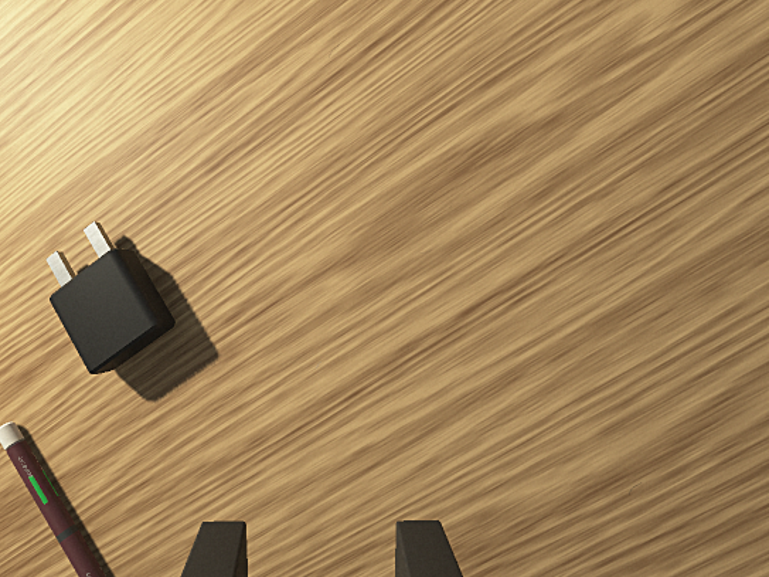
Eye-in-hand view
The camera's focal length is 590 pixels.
Horizontally, the plug at (108, 304) is offset from the gripper to the left.
Only counting the approach direction, the pen at (57, 518) is forward of the fingertip plane by 10.6 centimeters.
In the photo, the pen at (57, 518) is found to the left of the gripper.
